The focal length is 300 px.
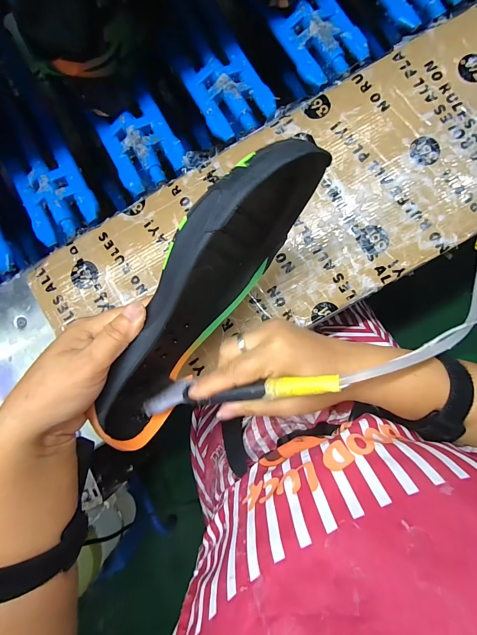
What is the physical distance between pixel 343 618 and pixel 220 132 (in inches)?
18.33

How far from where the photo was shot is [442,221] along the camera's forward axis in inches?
12.67

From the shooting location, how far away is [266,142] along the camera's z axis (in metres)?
0.345

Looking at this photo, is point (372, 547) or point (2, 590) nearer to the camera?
point (372, 547)

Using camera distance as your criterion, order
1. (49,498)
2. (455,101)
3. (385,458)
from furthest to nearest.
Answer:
(455,101) > (49,498) > (385,458)

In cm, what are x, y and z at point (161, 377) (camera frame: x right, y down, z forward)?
(-6.9, 5.2, 28.5)

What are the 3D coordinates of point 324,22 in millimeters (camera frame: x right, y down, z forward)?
(116, -395, 367)

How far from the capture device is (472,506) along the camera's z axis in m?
0.160

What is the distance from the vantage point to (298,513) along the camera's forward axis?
19.0 cm

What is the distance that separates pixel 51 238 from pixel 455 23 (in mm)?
578

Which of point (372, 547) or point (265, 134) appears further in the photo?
point (265, 134)

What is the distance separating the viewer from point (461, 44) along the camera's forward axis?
0.315 metres

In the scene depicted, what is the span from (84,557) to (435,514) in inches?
15.54

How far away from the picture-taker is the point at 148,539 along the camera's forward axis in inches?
40.21

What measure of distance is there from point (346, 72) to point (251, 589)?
525 millimetres

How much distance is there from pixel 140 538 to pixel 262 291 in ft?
3.360

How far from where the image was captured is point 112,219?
0.374 metres

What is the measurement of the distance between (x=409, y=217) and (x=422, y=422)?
220 mm

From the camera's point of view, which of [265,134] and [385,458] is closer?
[385,458]

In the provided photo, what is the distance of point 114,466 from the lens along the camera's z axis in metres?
0.475

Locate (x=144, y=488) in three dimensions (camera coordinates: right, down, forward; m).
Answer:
(-0.302, 0.550, 1.049)

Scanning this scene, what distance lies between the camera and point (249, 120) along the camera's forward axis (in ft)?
1.264

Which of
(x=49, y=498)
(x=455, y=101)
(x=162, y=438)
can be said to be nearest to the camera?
(x=49, y=498)
